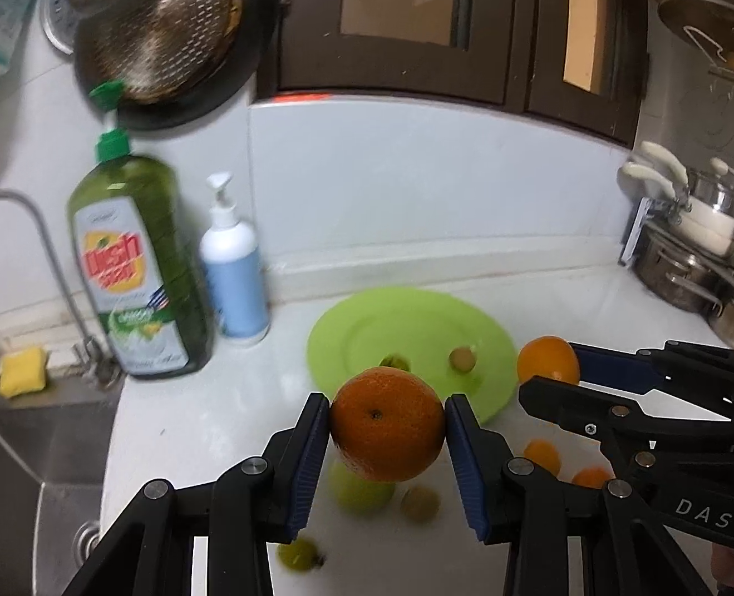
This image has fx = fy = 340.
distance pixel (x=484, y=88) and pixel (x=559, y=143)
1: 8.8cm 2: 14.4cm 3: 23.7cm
2
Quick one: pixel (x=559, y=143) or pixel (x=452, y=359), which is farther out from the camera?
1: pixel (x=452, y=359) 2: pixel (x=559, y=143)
2
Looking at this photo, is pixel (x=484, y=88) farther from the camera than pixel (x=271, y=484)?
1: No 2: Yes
2
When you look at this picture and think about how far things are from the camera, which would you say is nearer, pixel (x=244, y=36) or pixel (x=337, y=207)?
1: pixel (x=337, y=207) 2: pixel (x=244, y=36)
2
